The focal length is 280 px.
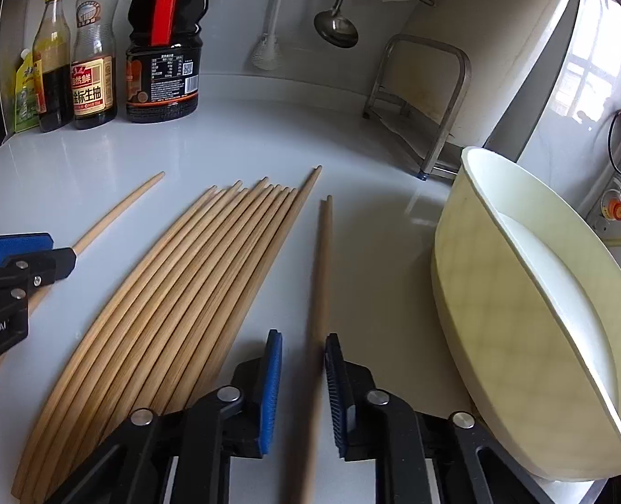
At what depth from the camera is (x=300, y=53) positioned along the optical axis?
0.369 meters

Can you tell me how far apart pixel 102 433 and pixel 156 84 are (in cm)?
34.3

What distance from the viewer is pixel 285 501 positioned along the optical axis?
7.6 centimetres

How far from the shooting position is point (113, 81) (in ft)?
0.826

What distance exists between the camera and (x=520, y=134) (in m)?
0.243

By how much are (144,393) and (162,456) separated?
46 millimetres

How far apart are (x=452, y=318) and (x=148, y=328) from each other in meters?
0.152

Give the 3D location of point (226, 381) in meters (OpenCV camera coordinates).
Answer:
(-0.036, 0.056, 0.109)

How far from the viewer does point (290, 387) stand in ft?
0.375

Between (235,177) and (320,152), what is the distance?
11.2cm

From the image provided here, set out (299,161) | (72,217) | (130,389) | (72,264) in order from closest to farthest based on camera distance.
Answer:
(130,389), (72,264), (72,217), (299,161)

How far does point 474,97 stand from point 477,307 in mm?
236

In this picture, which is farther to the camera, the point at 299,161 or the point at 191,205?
the point at 299,161

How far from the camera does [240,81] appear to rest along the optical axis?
383 millimetres

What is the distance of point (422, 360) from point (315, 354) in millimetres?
62

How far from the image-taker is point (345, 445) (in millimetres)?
63

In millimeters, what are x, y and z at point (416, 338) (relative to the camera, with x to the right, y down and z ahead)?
(61, 48, 148)

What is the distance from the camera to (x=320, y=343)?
0.132 meters

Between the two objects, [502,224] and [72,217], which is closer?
[502,224]

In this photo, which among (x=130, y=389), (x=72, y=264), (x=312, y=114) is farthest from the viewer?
(x=312, y=114)

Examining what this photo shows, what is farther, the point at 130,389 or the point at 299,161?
the point at 299,161

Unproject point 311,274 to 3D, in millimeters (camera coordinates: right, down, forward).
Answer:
(1, 13, 165)

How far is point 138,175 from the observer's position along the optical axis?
202 mm
